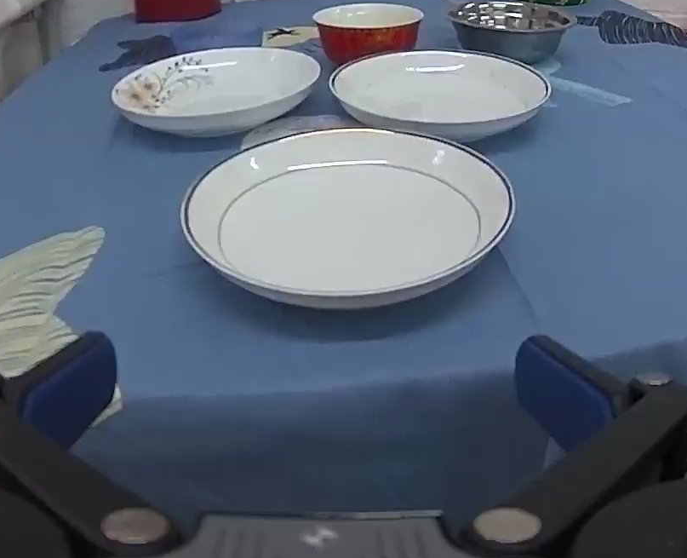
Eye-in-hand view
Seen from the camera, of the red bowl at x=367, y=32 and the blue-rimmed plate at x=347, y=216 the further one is the red bowl.
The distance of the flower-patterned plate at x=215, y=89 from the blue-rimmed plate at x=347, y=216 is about 27.4cm.
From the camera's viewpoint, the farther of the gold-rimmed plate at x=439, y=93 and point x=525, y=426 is the gold-rimmed plate at x=439, y=93.
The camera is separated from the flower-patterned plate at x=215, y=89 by 56.0cm.
